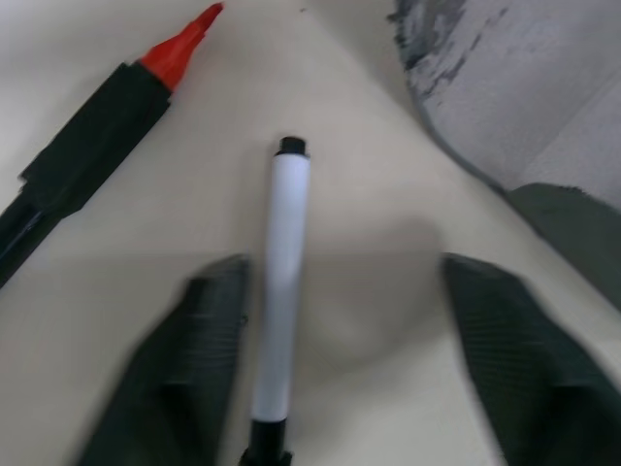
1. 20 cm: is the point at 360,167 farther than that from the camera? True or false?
false
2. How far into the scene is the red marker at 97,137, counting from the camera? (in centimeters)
It's 10.0 cm away.
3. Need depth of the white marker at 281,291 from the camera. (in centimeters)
I'd estimate 10.1 cm.
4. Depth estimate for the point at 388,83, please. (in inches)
The camera is 4.4 in from the point at 388,83.
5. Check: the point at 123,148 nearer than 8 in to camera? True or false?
true
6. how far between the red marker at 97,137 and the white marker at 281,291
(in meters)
Looks like 0.064 m.
